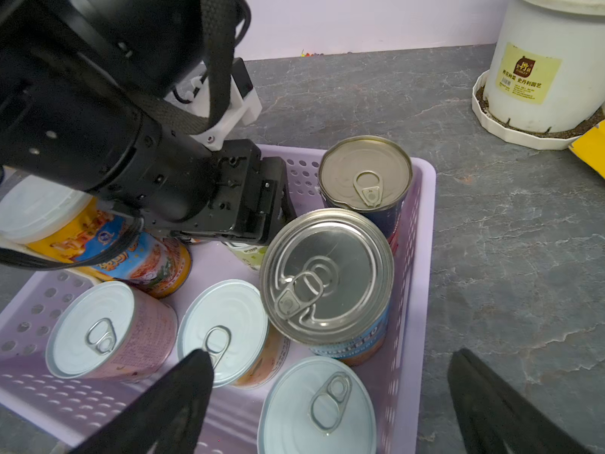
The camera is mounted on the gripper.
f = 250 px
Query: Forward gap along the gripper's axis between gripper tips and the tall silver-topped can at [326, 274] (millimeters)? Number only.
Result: 68
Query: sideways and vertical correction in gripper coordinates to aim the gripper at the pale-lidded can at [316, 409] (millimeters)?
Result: 8 to the left / 89 down
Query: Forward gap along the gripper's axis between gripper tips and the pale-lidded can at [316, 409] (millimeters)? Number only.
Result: 35
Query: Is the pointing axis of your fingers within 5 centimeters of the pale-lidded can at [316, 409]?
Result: nope
